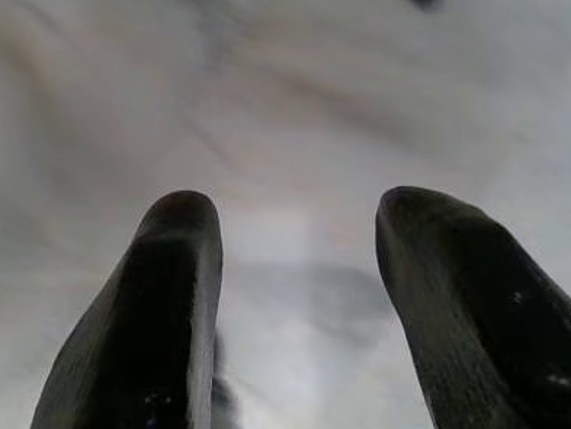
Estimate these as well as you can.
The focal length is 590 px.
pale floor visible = yes
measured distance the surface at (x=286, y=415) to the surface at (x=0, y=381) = 30cm
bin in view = no
